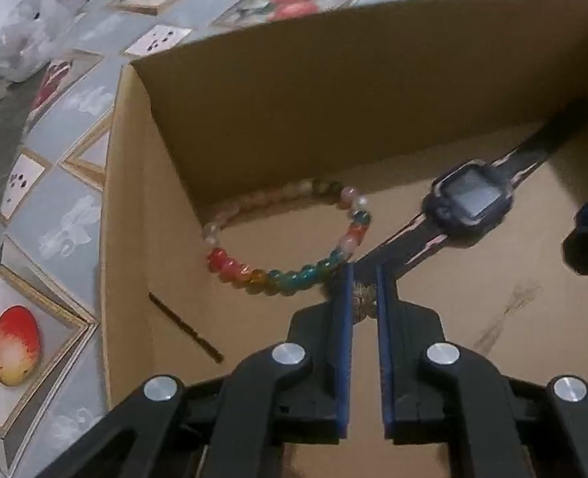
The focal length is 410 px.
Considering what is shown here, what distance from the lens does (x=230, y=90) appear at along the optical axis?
7.70 inches

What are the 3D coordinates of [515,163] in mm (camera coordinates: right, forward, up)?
(145, 239, 47)

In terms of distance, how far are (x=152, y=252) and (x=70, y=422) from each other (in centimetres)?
14.0

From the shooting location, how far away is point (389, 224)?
0.24 m

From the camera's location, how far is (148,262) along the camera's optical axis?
147 millimetres

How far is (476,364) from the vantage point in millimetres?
77

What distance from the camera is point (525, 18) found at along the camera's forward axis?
17.9 cm

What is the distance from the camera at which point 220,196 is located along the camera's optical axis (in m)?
0.26

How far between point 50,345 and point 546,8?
1.198 feet

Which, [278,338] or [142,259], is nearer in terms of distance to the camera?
[142,259]

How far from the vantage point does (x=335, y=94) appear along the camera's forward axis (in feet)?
0.69

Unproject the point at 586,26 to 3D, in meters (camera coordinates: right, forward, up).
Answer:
(0.182, 0.183, 0.130)

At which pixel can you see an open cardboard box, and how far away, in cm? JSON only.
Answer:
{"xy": [363, 71], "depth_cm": 19.9}

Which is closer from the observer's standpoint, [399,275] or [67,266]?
[399,275]

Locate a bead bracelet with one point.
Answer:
(256, 278)

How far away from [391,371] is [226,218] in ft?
0.61

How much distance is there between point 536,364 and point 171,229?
19.5cm

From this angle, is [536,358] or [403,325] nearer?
[403,325]

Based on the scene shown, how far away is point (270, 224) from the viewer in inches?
9.74
